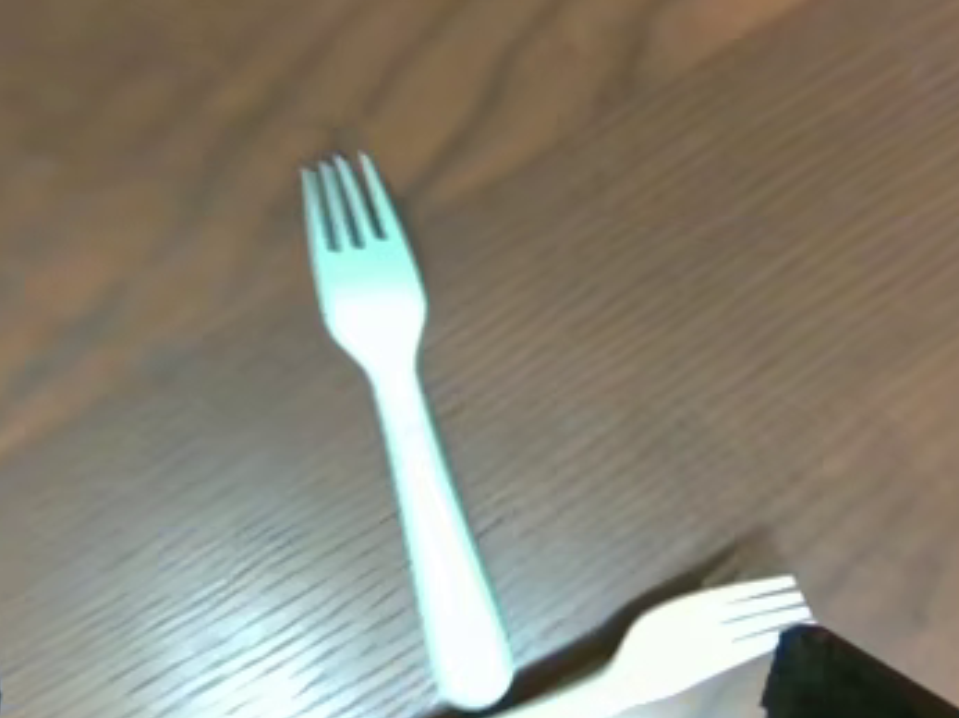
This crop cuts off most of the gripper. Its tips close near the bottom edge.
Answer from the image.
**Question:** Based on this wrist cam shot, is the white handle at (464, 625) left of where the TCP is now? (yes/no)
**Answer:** No.

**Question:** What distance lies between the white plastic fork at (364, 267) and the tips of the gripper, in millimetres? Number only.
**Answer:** 147

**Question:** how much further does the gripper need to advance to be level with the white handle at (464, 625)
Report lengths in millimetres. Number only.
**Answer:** 126

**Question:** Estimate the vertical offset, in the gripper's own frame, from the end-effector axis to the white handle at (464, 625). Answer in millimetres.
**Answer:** down: 102

